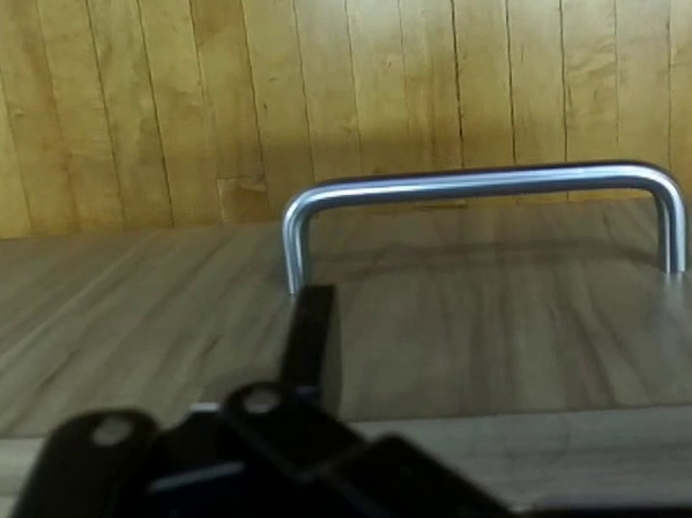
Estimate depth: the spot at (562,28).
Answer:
862mm
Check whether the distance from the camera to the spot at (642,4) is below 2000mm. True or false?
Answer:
true
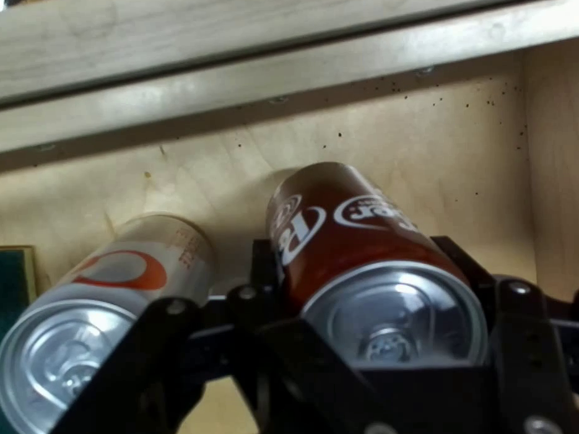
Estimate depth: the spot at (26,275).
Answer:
230mm
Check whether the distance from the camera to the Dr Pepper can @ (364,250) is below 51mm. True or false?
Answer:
false
